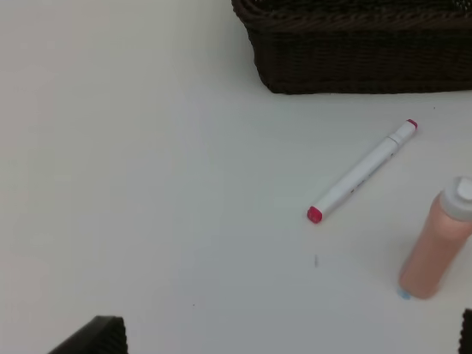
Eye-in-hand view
Prompt: If both were identical tools, which would look larger to this wrist camera, the marker near <391, 144> or the pink bottle near <456, 216>?
Response: the pink bottle

Prompt: Is the claim 'the dark brown basket near <319, 43> is not on the right side of the photo' correct?
Response: no

Prompt: For the pink bottle near <456, 216> and the marker near <391, 144> to be equally far from the camera by moving only the marker near <391, 144>, should the marker near <391, 144> go away from the camera or toward the camera?
Response: toward the camera

Prompt: Would turning the camera left swing it away from or toward the dark brown basket near <319, 43>?
Response: away from

